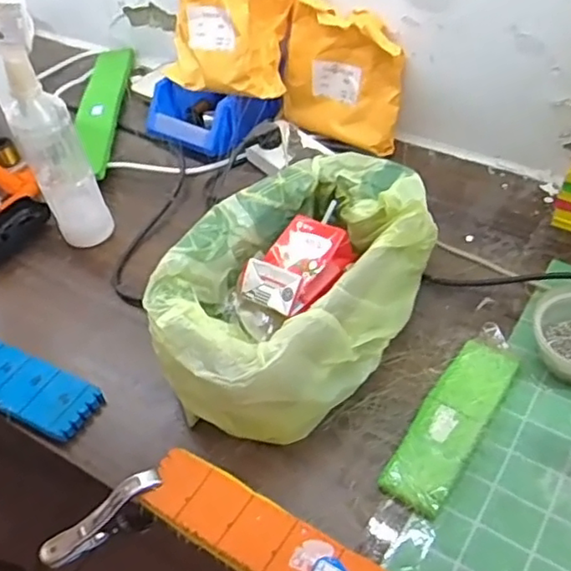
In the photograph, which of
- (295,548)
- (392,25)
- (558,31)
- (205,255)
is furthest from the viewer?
(392,25)

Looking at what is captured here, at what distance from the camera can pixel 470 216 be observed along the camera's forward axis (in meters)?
0.734

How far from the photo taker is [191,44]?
2.715 ft

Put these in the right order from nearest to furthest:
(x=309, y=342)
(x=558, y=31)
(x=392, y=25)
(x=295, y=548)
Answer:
(x=295, y=548), (x=309, y=342), (x=558, y=31), (x=392, y=25)

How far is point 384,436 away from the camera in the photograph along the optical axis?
547 mm

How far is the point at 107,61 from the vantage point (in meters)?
1.048

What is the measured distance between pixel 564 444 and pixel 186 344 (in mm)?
341

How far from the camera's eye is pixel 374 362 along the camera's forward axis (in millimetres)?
566

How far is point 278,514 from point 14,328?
41.3cm

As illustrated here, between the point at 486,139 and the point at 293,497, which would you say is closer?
the point at 293,497

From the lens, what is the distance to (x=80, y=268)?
0.739 metres

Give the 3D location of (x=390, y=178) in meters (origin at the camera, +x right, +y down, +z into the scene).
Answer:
(0.108, -0.109, 0.631)

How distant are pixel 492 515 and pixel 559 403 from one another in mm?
131

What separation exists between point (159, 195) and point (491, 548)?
22.64 inches

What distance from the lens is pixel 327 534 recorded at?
48.6 cm

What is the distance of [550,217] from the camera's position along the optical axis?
708 millimetres

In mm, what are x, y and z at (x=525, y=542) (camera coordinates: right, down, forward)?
(191, 204, 469)

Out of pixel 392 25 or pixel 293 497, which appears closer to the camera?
pixel 293 497

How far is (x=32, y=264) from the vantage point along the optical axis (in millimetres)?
758

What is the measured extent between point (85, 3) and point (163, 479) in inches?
33.29

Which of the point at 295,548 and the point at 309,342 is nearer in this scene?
the point at 295,548

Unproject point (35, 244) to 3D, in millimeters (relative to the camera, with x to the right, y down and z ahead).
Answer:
(-306, -49, 777)

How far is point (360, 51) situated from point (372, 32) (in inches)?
1.23
